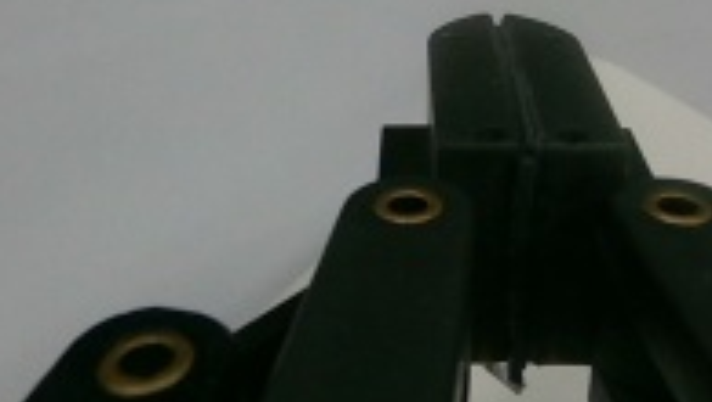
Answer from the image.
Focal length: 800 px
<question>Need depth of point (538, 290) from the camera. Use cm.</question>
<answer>About 8.8 cm.</answer>
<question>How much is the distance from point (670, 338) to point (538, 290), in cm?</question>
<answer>2.5 cm</answer>
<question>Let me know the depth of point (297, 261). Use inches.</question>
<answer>That's 7.3 in.</answer>
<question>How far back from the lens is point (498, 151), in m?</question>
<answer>Estimated at 0.083 m.</answer>
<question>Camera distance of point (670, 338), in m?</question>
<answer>Its depth is about 0.064 m.</answer>
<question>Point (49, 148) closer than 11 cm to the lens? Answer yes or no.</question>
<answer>no</answer>
